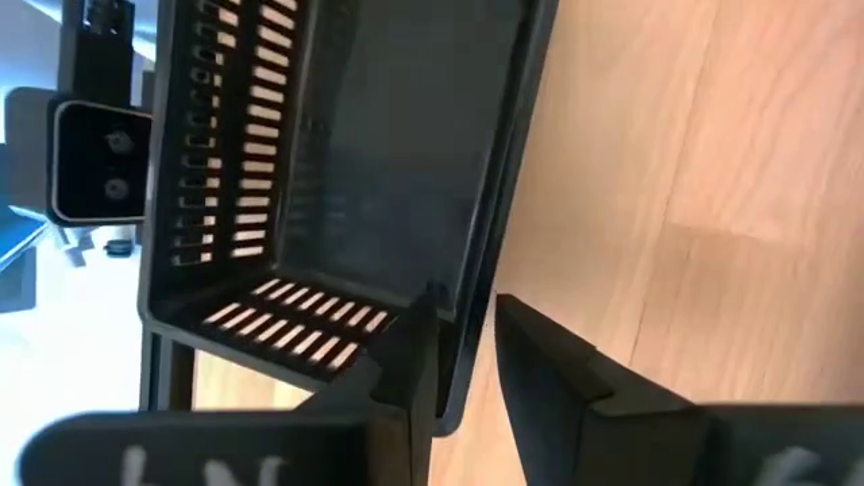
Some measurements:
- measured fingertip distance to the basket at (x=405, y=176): 6.8 centimeters
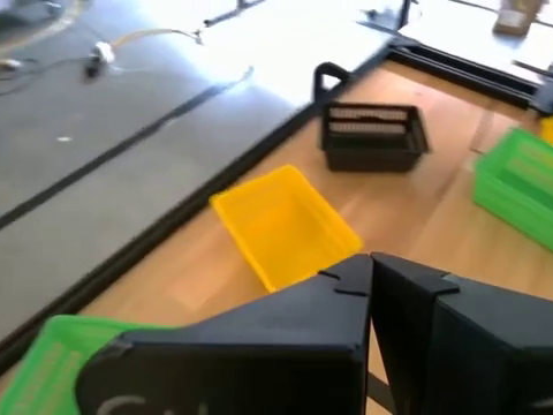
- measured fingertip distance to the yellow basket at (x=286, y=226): 37.9 centimeters
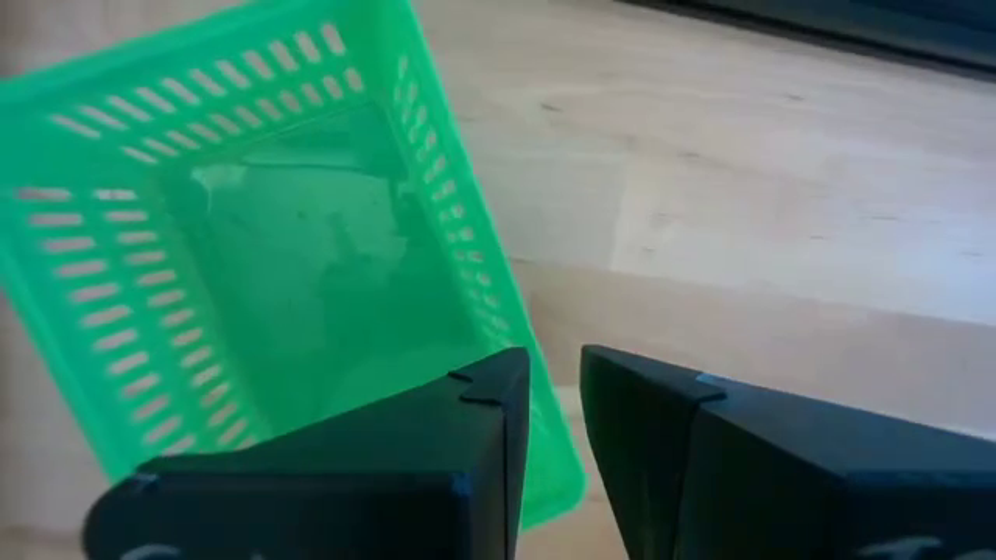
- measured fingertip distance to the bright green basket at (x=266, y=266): 10.5 centimeters
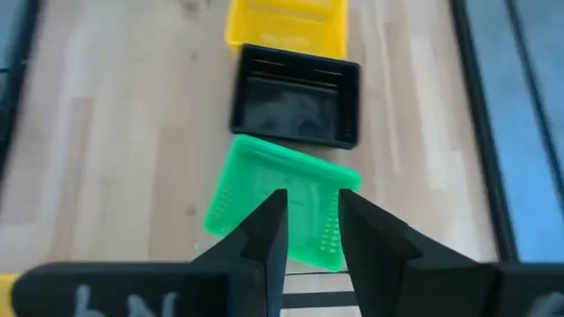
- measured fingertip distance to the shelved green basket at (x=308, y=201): 25.7 centimeters
